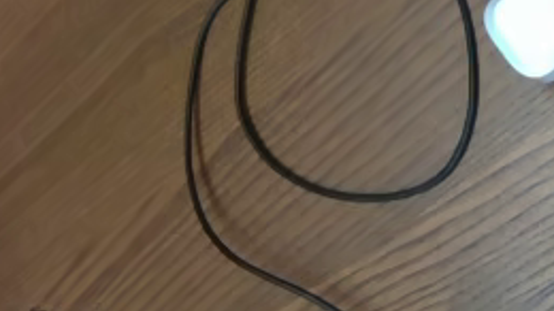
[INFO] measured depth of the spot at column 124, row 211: 53.9 centimeters
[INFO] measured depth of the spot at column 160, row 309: 51.7 centimeters
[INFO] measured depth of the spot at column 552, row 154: 36.6 centimeters
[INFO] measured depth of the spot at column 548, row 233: 36.7 centimeters
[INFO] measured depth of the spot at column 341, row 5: 44.5 centimeters
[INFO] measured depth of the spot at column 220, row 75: 49.6 centimeters
